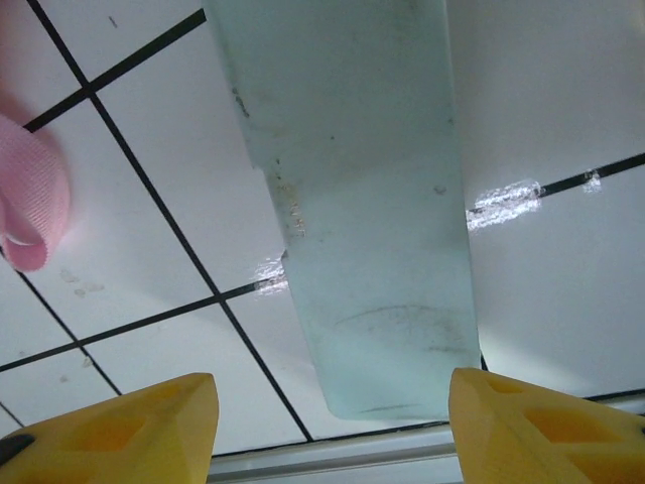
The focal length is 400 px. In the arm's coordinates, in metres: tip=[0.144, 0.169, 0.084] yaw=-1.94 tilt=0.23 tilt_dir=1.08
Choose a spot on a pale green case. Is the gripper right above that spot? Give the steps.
Pale green case: pixel (353, 202)
Going straight down, the gripper lands at: (362, 280)
Error right in the picture ≈ -0.004 m
Error up in the picture ≈ 0.029 m
Picture right, in the arm's axes = (cos(yaw), sin(yaw)) = (cos(-1.94), sin(-1.94)) = (-0.361, -0.933)
Picture up, in the arm's axes = (-sin(yaw), cos(yaw)) = (0.933, -0.361)
Move = error right · picture right + error up · picture up = -0.004 · (-0.361, -0.933) + 0.029 · (0.933, -0.361) = (0.029, -0.007) m
Target = tip + move = (0.144, 0.169) + (0.029, -0.007) = (0.173, 0.162) m
Length of the move = √(0.029² + (-0.007)²) = 0.030 m
Lined up (within 0.02 m)? 0.030 ≥ 0.02, so no
